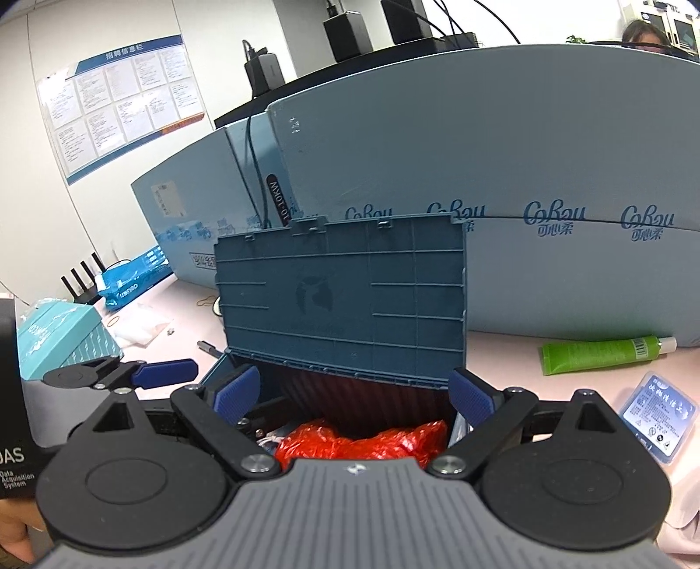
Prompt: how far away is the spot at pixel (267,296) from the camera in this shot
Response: around 0.244 metres

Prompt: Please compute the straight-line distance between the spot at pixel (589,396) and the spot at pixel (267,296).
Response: around 0.219 metres

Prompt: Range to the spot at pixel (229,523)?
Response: around 0.040 metres

